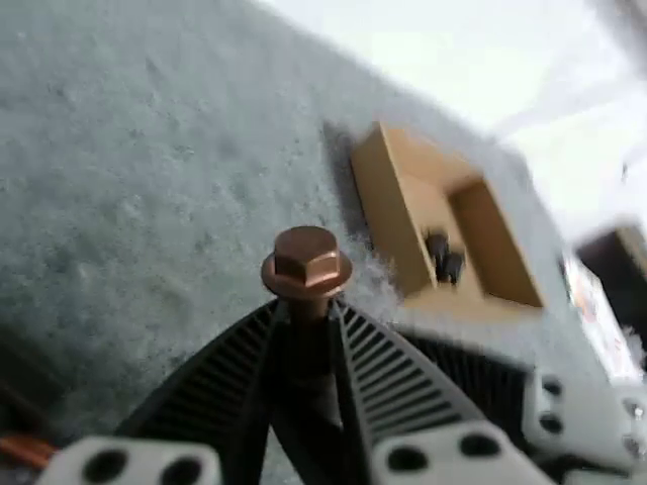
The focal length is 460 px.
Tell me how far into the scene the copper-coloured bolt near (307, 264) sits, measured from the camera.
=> 10.4 cm
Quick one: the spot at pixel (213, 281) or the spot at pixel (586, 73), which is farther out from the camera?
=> the spot at pixel (586, 73)
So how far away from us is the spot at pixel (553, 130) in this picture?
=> 77.3 cm
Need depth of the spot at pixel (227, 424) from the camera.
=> 8.2 cm
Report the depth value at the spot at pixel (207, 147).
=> 28.3 cm
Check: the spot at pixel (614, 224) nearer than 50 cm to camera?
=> no
